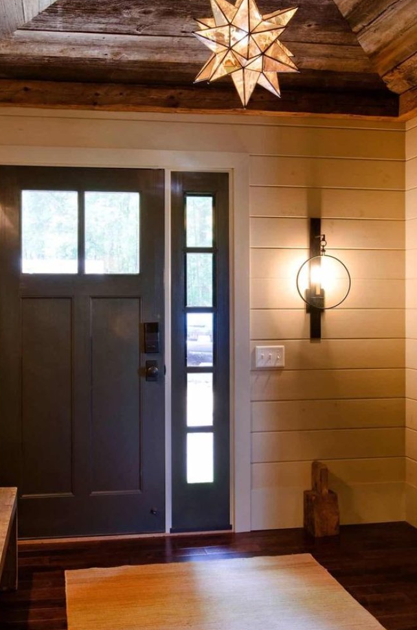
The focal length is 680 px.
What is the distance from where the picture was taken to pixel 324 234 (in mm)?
3952

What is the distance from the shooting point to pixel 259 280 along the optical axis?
391cm

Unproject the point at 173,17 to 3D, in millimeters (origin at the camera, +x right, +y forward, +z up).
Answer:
(-171, 3283, 1444)

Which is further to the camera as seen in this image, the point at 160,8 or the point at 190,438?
the point at 190,438

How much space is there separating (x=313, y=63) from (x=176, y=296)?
1.48 meters

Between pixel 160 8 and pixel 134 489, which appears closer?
pixel 160 8

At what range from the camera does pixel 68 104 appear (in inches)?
145

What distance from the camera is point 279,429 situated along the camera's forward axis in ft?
12.9

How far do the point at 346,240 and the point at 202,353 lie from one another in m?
1.08

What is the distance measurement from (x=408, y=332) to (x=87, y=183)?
2.06m

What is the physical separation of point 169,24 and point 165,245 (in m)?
1.15

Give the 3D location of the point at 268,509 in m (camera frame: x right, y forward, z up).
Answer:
(0.35, 3.93, -1.12)

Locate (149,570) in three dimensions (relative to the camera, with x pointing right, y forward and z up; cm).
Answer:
(-28, 332, -123)

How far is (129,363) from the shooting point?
3.81m

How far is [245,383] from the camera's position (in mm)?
3878

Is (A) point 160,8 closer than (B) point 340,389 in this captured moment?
Yes

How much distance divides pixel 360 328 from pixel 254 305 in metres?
0.66

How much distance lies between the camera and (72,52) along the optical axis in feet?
11.4

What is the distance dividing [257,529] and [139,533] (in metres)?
0.67

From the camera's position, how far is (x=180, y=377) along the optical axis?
386 cm

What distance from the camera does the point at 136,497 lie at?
12.6 ft
